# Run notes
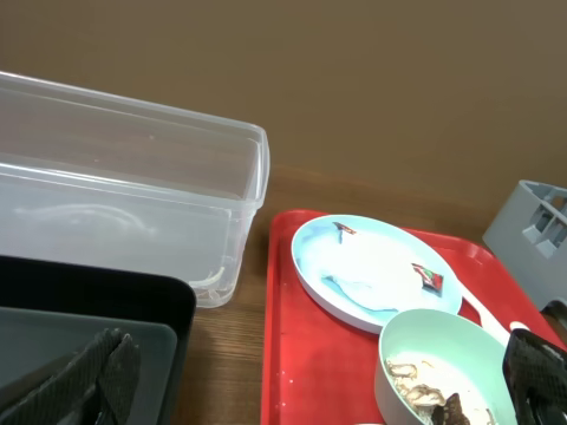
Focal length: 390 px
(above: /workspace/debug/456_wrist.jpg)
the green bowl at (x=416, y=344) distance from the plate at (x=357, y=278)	4.0 inches.
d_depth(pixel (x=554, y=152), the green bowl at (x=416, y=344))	11.9 inches.
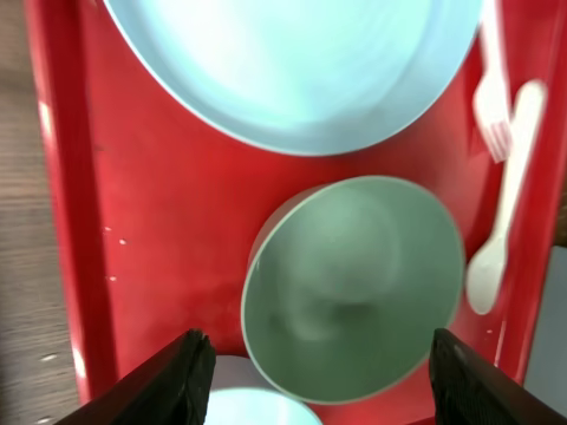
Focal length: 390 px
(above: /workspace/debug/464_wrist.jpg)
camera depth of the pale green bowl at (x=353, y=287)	9.2 inches.
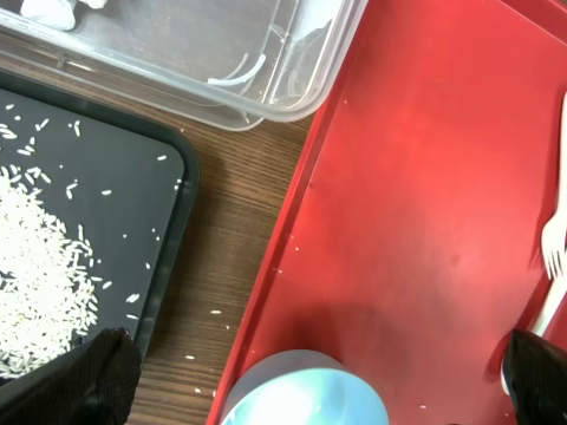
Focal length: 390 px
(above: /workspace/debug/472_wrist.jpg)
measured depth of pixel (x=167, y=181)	9.6 inches.
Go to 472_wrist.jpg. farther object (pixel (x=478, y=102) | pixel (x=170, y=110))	Pixel (x=478, y=102).
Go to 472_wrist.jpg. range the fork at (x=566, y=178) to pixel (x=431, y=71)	5.9 inches.
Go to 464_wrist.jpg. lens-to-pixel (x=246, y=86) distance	7.4 inches.
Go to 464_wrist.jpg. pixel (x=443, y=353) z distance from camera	3.2 inches.
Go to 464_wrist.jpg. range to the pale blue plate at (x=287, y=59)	7.5 inches.
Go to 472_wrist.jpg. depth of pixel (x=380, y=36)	10.0 inches.
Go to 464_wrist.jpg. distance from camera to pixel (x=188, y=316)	8.4 inches.
